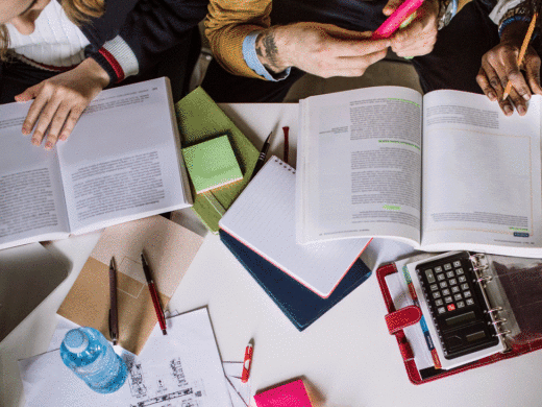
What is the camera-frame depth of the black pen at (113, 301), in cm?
100.7
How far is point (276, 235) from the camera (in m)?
1.03
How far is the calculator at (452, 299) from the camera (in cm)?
99.3
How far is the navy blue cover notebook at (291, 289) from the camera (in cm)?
103.0
